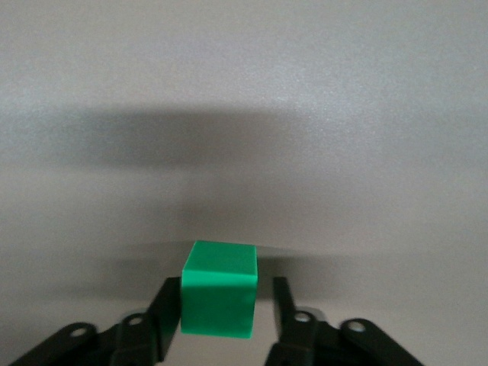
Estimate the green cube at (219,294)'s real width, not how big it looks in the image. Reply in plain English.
About 3.5 cm across.
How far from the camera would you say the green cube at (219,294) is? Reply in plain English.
The camera is 13.5 cm from the green cube at (219,294).
